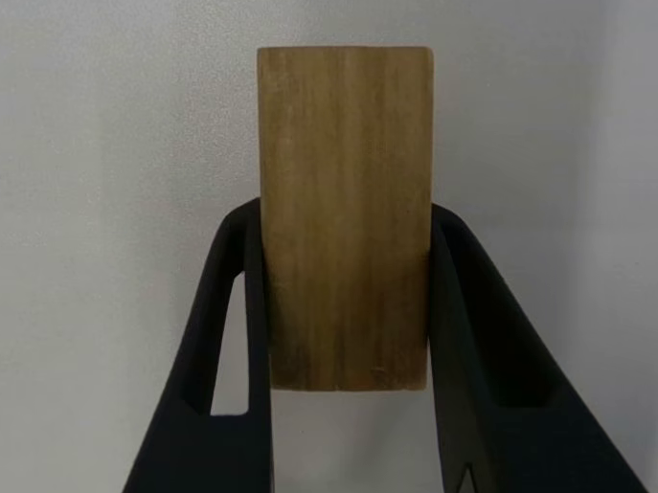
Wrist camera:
Operator: Now determine: the light-tan wooden block at (346, 135) or pixel (602, 336), which is farther from the camera? Answer in JSON.
Robot: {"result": "pixel (602, 336)"}
Operator: Now determine: pixel (142, 318) or pixel (535, 438), which is farther from the camera? Answer in JSON.
Robot: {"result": "pixel (142, 318)"}
Operator: Is the gap between the camera and pixel (628, 33) smaller than 200 mm? Answer in JSON.
Robot: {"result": true}
Operator: Quick one: depth of pixel (583, 311) (millimeters)? A rough figure will do. Answer in JSON.
Robot: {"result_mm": 136}
Operator: How far away from the viewer does pixel (536, 167) sit (millimeters)? A rough figure will do. Answer in JSON.
Robot: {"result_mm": 130}
Operator: In this image, is pixel (506, 18) over 50 mm away from the camera? Answer in JSON.
Robot: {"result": true}
